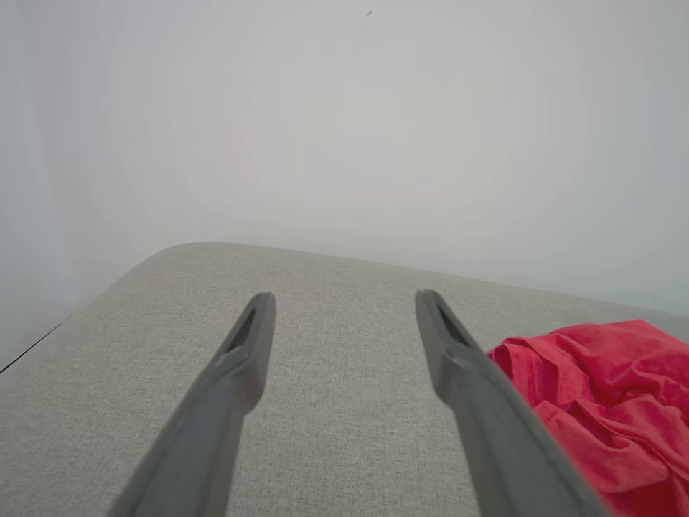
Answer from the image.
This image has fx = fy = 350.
Query: I need to know if the garment seen at x=636, y=402 is closer than 500 millimeters to the camera.
Result: Yes
Query: I need to know if the point at x=20, y=271 is closer than 400 millimeters to the camera.
Result: No
Query: I need to know if the point at x=688, y=324 is closer than 800 millimeters to the camera.
Result: Yes
Query: I need to know if the point at x=420, y=174 is closer than 900 millimeters to the camera.
Result: Yes
Query: I need to know if the point at x=294, y=400 is closer than 100 millimeters to the camera.
Result: No
Query: I need to know if the point at x=514, y=57 is closer than 280 millimeters to the camera.
Result: No
Query: In terms of distance to the camera, which is greater: the point at x=379, y=378 or the point at x=263, y=115? Use a full sentence.
Result: Comparing the point at x=379, y=378 with the point at x=263, y=115, the object at greater depth is the point at x=263, y=115.
Query: What's the spatial distance between the point at x=20, y=271 and the garment seen at x=636, y=402? A rough figure will do. Use a full sentence.
Result: The direct distance between the point at x=20, y=271 and the garment seen at x=636, y=402 works out to 928 millimeters.
